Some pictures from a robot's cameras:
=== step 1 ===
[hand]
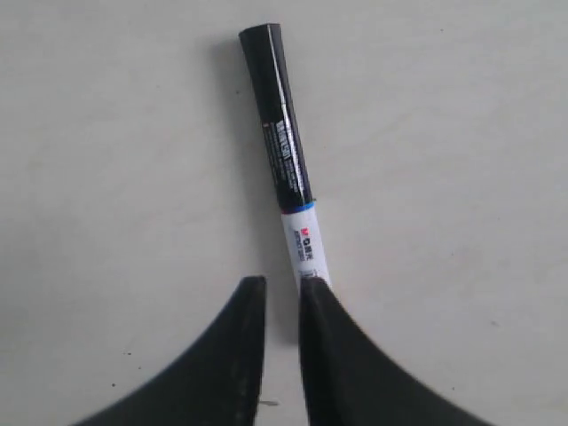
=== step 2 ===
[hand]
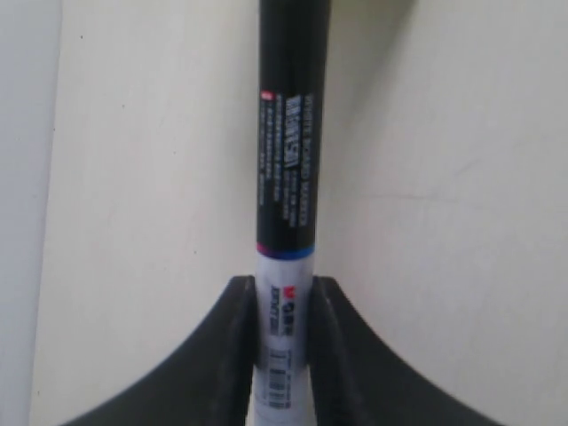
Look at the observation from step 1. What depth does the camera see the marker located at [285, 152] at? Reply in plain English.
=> The marker located at [285, 152] lies at roughly 18.2 cm from the camera.
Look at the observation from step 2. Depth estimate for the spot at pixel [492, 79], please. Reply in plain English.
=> The estimated depth of the spot at pixel [492, 79] from the camera is 10.4 cm.
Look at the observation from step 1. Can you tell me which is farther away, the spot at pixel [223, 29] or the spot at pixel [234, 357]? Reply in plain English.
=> From the camera's viewpoint, the farther of the spot at pixel [223, 29] and the spot at pixel [234, 357] is the spot at pixel [223, 29].
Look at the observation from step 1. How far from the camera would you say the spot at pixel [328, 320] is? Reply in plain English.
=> The distance between the lens and the spot at pixel [328, 320] is 9.1 cm.
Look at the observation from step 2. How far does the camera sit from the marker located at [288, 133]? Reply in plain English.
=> The estimated depth of the marker located at [288, 133] from the camera is 9.2 cm.
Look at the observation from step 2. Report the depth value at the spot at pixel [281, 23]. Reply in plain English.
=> The z-distance from the camera to the spot at pixel [281, 23] is 8.6 cm.
